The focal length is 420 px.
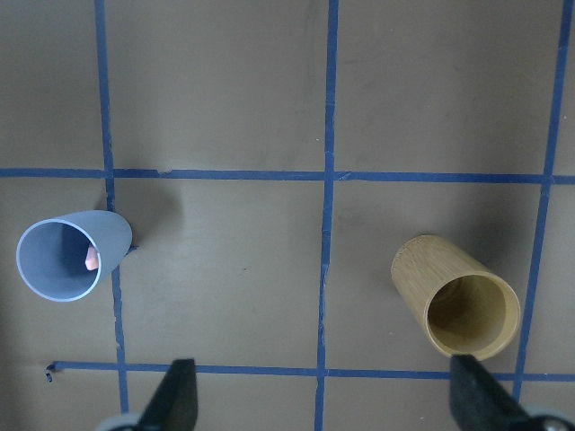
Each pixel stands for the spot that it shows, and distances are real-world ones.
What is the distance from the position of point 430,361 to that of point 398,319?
68mm

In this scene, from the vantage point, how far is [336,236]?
474 millimetres

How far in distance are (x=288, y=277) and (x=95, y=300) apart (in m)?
0.232

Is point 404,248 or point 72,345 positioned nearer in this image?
point 404,248

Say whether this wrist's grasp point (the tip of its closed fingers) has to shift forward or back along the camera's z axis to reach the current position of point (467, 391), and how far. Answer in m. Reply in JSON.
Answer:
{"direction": "back", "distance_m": 0.029}

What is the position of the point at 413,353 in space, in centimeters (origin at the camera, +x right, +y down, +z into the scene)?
(14.8, 16.5, 49.9)

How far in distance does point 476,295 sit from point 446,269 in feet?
0.278

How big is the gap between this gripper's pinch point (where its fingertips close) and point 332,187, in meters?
0.317

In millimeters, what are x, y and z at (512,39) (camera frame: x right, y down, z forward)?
(229, -181, 427)

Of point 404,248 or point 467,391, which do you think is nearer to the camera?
point 467,391

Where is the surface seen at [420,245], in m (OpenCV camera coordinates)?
(0.139, 0.032, 0.443)

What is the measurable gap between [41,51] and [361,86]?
1.123 feet

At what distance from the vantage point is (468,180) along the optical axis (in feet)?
1.500

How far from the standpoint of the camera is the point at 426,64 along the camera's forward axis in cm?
43.4

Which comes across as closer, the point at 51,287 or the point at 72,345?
the point at 51,287

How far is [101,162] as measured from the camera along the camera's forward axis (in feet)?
1.526

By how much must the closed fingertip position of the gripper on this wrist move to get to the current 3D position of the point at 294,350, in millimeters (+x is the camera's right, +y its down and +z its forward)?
(-6, 105, 342)

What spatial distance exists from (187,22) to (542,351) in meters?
0.547

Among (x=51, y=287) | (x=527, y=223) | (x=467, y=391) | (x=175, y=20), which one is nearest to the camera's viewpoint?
(x=467, y=391)

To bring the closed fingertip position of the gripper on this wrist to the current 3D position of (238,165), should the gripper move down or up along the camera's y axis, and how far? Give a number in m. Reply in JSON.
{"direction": "up", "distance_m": 0.113}

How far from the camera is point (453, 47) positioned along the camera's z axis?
1.412 feet

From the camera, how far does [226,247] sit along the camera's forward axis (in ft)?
1.574

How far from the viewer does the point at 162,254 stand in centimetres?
48.4

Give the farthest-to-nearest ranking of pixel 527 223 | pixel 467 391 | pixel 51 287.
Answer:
pixel 527 223 > pixel 51 287 > pixel 467 391

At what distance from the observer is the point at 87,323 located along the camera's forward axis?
19.83 inches

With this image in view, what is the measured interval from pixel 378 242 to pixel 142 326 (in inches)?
11.70

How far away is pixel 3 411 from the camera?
0.531 m
